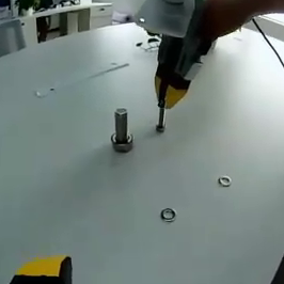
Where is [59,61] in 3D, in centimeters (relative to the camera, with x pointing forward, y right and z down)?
(70.9, -28.8, -27.8)

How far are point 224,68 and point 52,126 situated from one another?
576 millimetres

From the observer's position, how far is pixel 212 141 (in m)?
0.38

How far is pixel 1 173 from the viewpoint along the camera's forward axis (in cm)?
31.0

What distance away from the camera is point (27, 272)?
0.277 ft

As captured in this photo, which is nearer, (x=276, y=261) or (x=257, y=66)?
(x=276, y=261)

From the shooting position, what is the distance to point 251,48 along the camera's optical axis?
3.444 feet

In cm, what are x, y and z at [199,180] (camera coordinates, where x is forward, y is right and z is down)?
(31.1, 8.1, 5.4)

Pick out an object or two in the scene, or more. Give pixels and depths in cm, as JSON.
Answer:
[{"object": "small bolt", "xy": [160, 123], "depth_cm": 39.4}, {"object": "table", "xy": [30, 177], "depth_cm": 30.6}, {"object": "large bolt", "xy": [122, 130], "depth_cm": 33.6}]

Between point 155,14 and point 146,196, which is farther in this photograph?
point 146,196

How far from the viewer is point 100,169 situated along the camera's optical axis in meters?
0.32

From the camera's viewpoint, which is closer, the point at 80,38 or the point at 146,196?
the point at 146,196

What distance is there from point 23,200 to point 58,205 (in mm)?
54

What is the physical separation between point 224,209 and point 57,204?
0.22 meters

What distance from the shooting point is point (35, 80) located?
0.58 meters

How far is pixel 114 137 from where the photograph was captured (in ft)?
1.16

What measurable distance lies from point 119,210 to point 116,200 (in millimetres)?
17

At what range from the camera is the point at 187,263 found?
215mm
